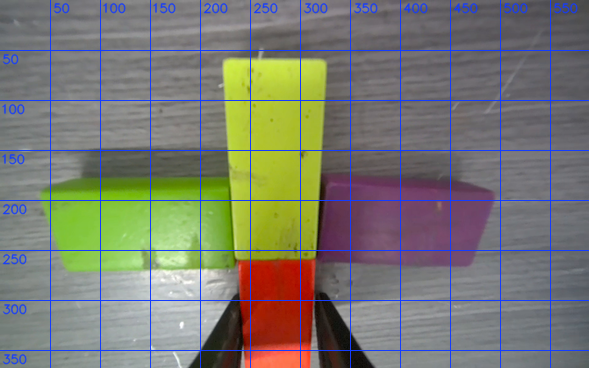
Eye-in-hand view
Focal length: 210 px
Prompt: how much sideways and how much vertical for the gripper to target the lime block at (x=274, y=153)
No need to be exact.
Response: 4 millimeters to the left / 69 millimeters up.

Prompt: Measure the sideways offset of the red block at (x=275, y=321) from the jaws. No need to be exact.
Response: 4 millimeters to the left.

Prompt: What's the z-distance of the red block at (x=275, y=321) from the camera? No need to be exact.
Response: 78 millimeters.

